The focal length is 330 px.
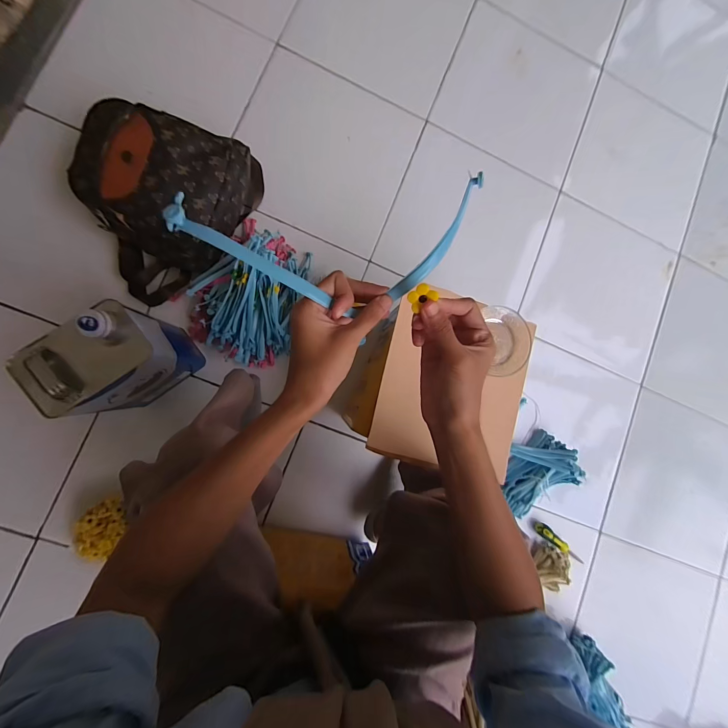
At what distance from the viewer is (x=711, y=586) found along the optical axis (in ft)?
2.787

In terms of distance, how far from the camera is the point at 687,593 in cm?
89.4

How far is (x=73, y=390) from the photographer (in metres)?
0.465

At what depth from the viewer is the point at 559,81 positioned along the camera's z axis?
85.1 cm

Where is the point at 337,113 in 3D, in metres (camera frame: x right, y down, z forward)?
(-0.064, -0.609, 0.794)

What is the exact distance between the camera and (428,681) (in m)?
0.345

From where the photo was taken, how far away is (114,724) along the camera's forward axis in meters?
0.184

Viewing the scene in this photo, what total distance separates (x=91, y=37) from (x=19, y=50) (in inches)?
5.28

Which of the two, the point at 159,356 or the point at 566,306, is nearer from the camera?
the point at 159,356

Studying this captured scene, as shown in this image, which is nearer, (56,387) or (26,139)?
(56,387)

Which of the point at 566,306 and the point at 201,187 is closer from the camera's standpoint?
the point at 201,187

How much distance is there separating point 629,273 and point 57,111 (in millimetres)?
1494

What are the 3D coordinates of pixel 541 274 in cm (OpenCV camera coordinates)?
(68.1, -34.2, 125.5)

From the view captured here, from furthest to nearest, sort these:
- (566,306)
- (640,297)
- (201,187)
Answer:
(566,306)
(640,297)
(201,187)

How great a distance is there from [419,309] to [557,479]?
69.4 cm

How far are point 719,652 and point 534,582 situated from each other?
132.1 cm

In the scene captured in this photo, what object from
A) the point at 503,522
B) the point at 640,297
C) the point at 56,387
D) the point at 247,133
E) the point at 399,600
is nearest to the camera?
the point at 503,522

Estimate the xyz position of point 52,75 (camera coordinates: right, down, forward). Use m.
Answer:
(-0.643, -0.595, 0.674)

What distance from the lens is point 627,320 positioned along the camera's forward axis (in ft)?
3.209

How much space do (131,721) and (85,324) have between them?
0.432 metres

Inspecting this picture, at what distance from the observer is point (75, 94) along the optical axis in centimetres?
68.6

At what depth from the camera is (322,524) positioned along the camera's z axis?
2.312 feet
